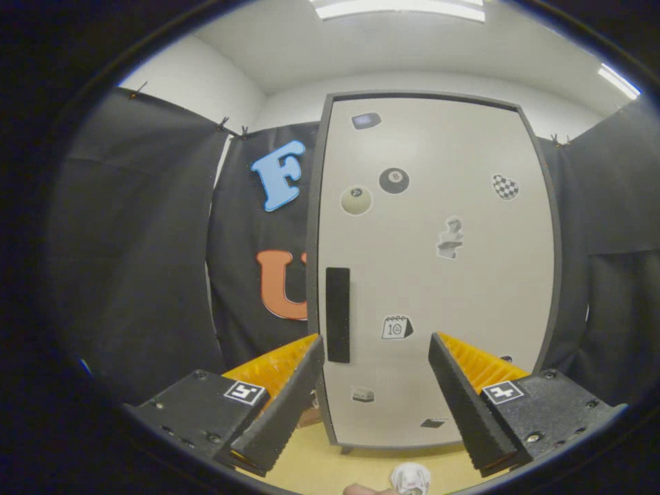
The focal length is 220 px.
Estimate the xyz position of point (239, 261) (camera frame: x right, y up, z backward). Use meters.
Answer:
(-0.450, -0.076, -1.026)

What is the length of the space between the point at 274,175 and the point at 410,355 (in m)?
1.00

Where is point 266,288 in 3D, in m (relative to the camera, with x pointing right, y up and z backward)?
(-0.295, -0.209, -0.967)

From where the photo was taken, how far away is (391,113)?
0.30 meters

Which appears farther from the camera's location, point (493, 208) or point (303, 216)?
point (303, 216)

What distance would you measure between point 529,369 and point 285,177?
1.13 m

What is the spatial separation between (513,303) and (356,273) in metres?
0.24

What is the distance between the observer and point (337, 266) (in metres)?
0.31

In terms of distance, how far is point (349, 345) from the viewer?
0.967 ft

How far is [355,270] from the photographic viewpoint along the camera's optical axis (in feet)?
1.00

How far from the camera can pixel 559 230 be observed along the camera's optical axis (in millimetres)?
192

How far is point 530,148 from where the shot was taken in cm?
21.6

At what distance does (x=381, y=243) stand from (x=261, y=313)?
2.838 ft

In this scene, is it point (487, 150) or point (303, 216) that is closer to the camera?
point (487, 150)

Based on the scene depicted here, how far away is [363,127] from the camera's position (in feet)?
1.05

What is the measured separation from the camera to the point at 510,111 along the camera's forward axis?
0.23 meters

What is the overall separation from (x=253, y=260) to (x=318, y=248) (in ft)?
2.49

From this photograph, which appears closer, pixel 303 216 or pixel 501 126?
pixel 501 126

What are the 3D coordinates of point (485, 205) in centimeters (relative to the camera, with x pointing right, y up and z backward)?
(21.3, 7.1, -25.0)

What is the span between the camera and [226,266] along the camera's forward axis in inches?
41.49

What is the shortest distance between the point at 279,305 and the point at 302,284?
0.17 meters
